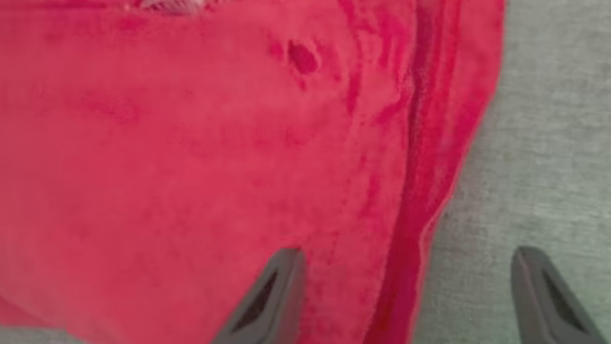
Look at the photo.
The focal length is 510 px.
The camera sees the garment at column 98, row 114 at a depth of 6.0 inches.
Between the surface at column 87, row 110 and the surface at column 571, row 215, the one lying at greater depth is the surface at column 87, row 110.
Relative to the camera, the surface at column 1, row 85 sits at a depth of 6.5 inches.
